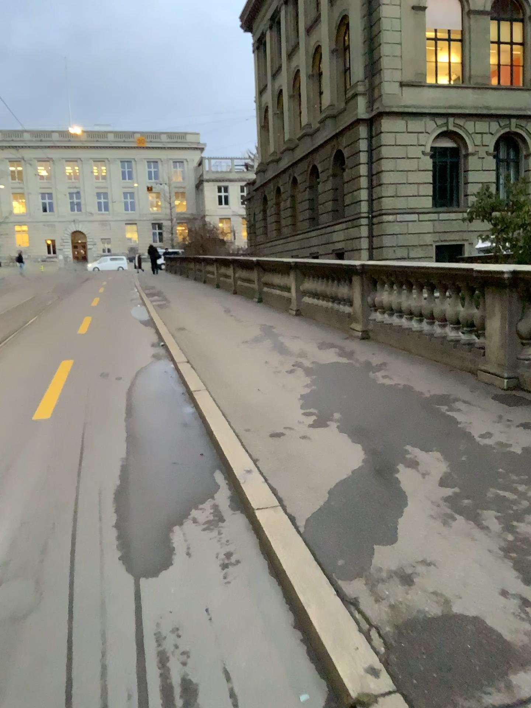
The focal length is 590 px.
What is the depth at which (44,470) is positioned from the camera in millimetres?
4121

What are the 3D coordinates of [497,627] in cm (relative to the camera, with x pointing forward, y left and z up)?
(212, -84, -101)

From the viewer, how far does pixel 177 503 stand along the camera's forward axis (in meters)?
3.50

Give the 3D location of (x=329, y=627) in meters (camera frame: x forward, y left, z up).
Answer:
(2.19, -0.24, -1.05)

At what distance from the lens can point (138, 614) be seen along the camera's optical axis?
8.02 feet

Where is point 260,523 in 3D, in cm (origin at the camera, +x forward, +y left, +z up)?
(311, 2, -93)

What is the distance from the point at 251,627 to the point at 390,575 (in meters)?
0.62

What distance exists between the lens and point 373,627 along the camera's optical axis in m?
2.16

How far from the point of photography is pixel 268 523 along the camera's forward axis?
3074 millimetres

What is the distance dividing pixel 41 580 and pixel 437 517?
1.93 meters

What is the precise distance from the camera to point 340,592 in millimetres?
2396

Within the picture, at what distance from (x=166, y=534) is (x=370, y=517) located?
1.08m

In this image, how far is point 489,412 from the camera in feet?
15.1

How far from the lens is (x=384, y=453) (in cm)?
388

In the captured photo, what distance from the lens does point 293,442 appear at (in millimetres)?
4207

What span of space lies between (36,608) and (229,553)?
0.90 m
